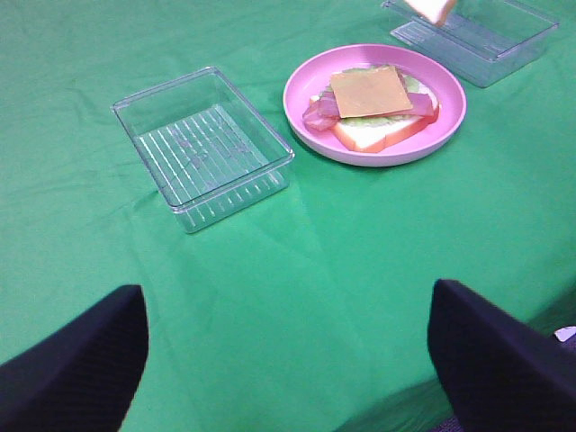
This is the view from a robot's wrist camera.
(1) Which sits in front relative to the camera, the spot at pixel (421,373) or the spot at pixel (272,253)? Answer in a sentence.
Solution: Between the spot at pixel (272,253) and the spot at pixel (421,373), the nearer to the camera turns out to be the spot at pixel (421,373).
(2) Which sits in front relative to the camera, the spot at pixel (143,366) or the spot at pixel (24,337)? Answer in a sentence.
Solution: Between the spot at pixel (24,337) and the spot at pixel (143,366), the nearer to the camera turns out to be the spot at pixel (143,366).
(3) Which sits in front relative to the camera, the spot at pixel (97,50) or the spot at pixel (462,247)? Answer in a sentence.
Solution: Between the spot at pixel (462,247) and the spot at pixel (97,50), the nearer to the camera turns out to be the spot at pixel (462,247).
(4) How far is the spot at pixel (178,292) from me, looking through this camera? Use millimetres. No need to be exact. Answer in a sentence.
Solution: Measured from the camera, the spot at pixel (178,292) is 402 millimetres away.
